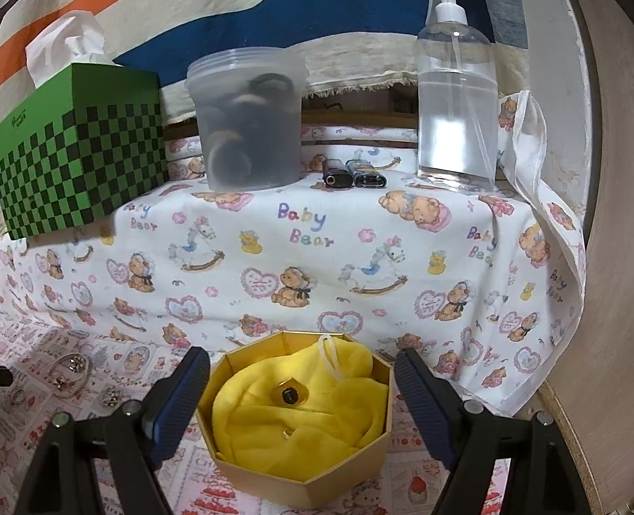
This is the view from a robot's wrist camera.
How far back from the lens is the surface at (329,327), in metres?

0.22 m

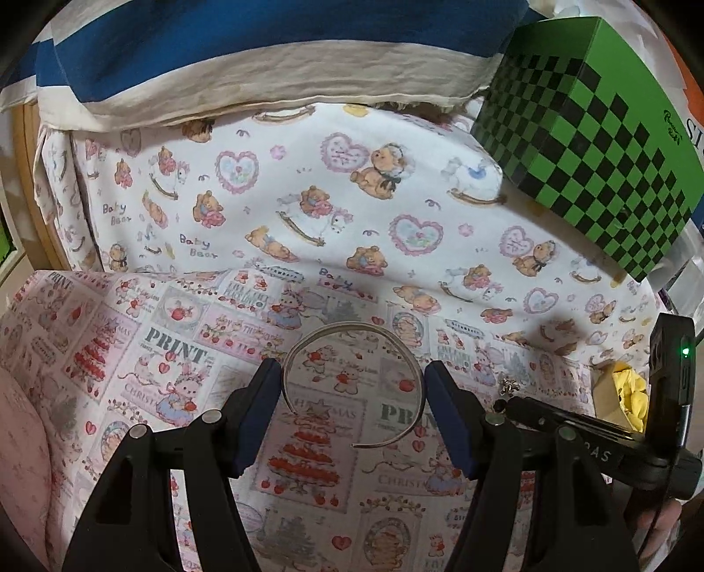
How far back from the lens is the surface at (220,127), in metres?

0.14 m

